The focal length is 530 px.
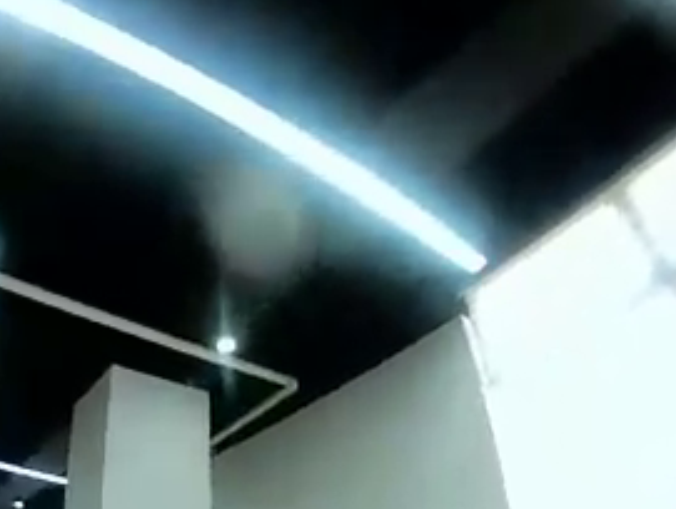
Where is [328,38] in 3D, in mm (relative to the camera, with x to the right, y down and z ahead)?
(-13, -900, 2073)

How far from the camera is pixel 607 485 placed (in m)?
2.078

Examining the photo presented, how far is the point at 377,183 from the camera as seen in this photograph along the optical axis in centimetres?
222.8

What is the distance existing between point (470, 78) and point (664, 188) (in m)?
1.246

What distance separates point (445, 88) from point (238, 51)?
933 mm

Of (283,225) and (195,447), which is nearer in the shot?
(283,225)

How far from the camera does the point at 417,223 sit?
96.52 inches

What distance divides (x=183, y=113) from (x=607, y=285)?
227.3 centimetres

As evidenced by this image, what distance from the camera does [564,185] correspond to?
9.067ft

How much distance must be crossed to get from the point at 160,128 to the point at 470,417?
2.224 meters

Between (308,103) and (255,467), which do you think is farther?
(255,467)

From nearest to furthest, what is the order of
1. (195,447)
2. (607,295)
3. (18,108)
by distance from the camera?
(18,108), (607,295), (195,447)

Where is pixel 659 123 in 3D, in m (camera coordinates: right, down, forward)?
(1.848, -0.756, 2.506)

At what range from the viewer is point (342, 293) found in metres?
3.219

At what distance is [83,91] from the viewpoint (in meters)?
2.059

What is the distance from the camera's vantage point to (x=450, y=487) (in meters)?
2.671

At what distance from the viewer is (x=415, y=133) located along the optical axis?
8.051 feet

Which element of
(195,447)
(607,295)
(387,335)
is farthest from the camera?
(387,335)

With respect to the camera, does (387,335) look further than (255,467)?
No

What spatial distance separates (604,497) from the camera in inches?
80.85

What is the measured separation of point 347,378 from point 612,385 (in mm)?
1956

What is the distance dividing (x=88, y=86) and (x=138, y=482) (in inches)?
87.27

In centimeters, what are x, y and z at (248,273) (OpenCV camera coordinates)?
(-51.6, 10.7, 300.0)
